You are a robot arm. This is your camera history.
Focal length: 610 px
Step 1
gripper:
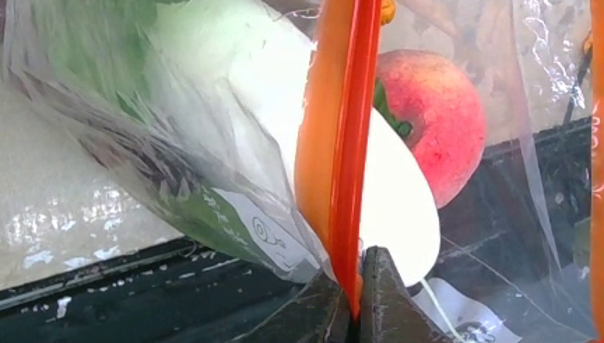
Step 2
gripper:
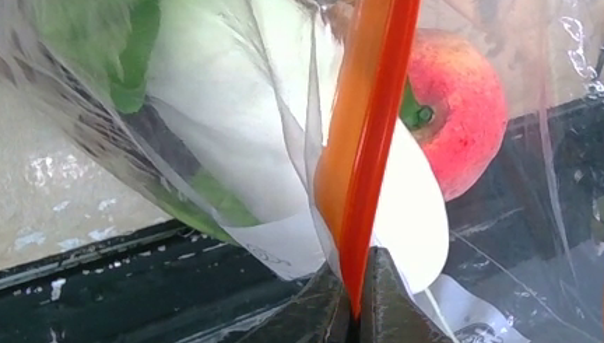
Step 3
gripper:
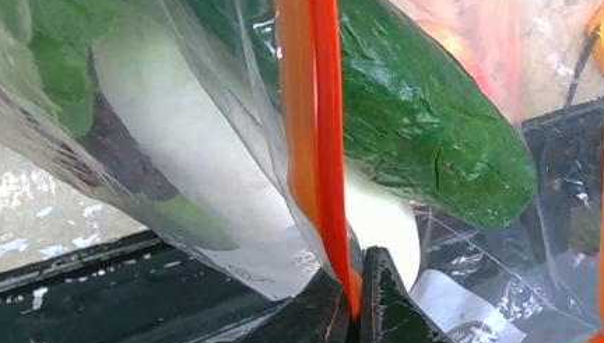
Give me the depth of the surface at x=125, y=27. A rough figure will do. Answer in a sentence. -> The surface at x=125, y=27 appears at a camera distance of 6 inches.
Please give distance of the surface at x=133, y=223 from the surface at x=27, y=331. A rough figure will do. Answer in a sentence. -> From the surface at x=133, y=223 to the surface at x=27, y=331 it is 3 inches.
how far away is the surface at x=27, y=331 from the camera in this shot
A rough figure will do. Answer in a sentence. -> The range from the camera to the surface at x=27, y=331 is 12 inches.
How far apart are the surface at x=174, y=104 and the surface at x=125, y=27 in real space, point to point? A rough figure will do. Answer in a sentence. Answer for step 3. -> The segment joining the surface at x=174, y=104 and the surface at x=125, y=27 has a length of 1 inch.
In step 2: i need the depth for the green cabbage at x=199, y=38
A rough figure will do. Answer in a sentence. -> From where the picture was taken, the green cabbage at x=199, y=38 is about 7 inches away.
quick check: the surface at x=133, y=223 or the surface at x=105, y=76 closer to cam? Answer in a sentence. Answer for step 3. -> Of the surface at x=133, y=223 and the surface at x=105, y=76, the shallower in depth is the surface at x=105, y=76.
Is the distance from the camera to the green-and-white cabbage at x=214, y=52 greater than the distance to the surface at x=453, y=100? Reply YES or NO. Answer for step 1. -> NO
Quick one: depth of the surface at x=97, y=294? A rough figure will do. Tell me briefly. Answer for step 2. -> The scene depth at the surface at x=97, y=294 is 13 inches.
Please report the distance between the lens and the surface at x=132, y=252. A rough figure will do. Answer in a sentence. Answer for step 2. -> The photo places the surface at x=132, y=252 at a depth of 13 inches.
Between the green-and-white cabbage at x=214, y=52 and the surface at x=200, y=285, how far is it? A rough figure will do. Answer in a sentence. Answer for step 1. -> Measured in 3D, the distance from the surface at x=200, y=285 to the green-and-white cabbage at x=214, y=52 is 8 inches.
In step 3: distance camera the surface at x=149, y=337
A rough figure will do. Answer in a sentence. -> The surface at x=149, y=337 lies at roughly 13 inches from the camera.
